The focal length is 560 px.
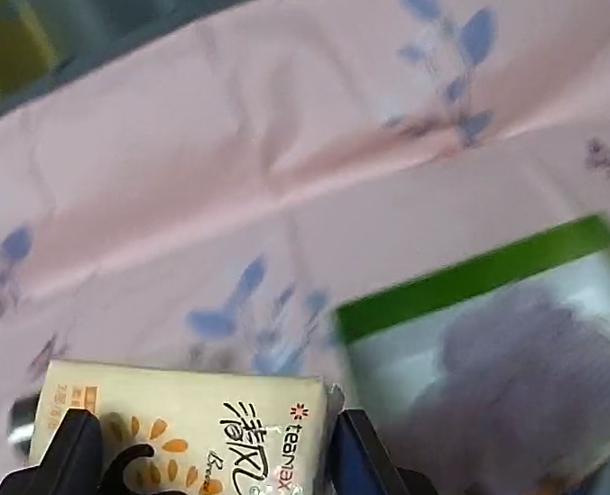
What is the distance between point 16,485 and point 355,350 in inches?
11.71

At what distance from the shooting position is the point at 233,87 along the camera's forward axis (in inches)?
22.29

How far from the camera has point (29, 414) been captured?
0.368 meters

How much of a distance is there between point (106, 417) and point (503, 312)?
212mm

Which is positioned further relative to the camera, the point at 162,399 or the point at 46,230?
the point at 46,230

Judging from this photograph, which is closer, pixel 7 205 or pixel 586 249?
pixel 586 249

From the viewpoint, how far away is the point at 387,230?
496 mm

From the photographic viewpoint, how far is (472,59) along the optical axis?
52.4 cm

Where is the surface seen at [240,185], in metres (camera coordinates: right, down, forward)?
(-0.069, -0.068, 0.602)

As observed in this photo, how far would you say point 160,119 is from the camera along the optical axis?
0.572 metres

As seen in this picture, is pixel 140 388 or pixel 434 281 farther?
pixel 434 281

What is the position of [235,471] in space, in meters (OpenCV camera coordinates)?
(-0.013, 0.046, 0.108)

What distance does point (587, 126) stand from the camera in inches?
20.81

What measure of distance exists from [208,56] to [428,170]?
25.8 centimetres

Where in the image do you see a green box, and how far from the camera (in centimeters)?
[561, 249], 34.5 centimeters

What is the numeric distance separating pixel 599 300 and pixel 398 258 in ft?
0.563

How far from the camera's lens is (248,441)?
0.109 meters

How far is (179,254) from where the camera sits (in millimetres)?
592
